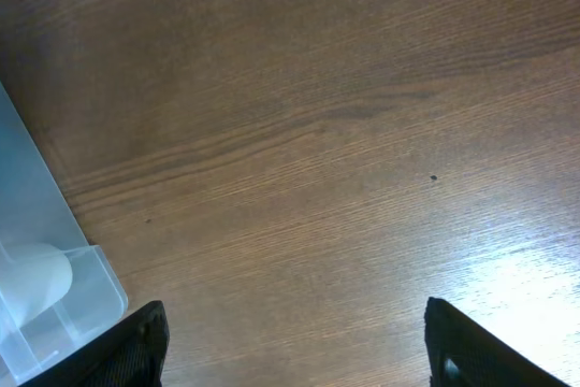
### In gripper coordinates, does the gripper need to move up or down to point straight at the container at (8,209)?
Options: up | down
down

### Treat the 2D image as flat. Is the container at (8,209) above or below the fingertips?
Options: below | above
above

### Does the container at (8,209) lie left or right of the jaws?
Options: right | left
left

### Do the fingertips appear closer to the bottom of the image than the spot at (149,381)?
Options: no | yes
no

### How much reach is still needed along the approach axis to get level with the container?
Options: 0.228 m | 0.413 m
0.228 m

